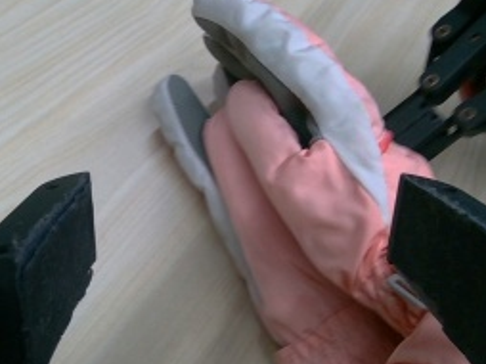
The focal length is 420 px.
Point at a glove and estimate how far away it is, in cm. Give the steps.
Position in the image: (295, 165)
Edge pixels: (241, 273), (425, 163)
Size in pixels = sqrt((425 - 241)**2 + (273 - 163)**2) = 214 px
True size ~ 9.4 cm
Depth = focal length * true size / size in pixels = 420 * 9.4 / 214 = 18.4 cm
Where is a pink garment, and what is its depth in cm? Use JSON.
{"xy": [368, 349], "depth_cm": 16.5}
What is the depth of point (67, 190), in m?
0.08
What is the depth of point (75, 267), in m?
0.09
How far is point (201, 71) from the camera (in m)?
0.26
